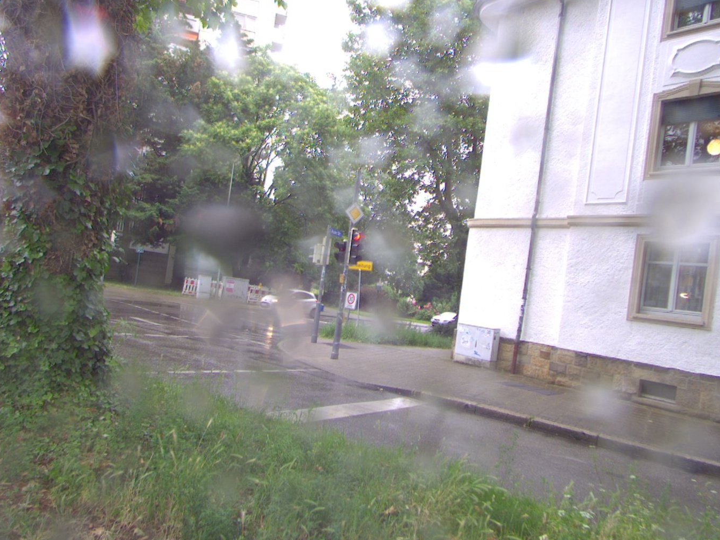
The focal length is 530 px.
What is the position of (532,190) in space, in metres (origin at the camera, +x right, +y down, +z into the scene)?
(4.47, -1.99, 13.96)

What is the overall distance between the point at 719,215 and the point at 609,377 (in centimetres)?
381

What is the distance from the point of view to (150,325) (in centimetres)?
1412

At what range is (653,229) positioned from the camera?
1152 cm

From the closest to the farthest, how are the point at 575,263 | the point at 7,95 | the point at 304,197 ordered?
the point at 7,95 < the point at 575,263 < the point at 304,197

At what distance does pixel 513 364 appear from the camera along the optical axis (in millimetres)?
13463

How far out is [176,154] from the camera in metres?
34.8

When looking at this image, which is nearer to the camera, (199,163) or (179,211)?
(179,211)

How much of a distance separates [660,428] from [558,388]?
10.6 ft

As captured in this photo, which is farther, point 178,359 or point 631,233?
point 631,233

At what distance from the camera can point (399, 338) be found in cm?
1825

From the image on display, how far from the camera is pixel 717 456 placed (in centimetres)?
746

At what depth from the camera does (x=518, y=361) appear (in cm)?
1352

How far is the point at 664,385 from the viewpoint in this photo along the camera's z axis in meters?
11.1

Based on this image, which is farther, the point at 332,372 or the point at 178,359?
the point at 332,372

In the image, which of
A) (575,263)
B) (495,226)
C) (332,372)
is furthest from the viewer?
(495,226)

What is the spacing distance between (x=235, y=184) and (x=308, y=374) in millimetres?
30183

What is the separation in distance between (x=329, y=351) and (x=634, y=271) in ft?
25.4

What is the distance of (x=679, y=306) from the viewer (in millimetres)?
11486

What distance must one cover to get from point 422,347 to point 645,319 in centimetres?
875

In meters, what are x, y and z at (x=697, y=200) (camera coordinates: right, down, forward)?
(6.81, -1.34, 10.96)

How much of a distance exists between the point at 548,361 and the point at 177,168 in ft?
90.5

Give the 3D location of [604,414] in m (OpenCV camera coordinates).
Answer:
(4.36, 2.49, 9.51)
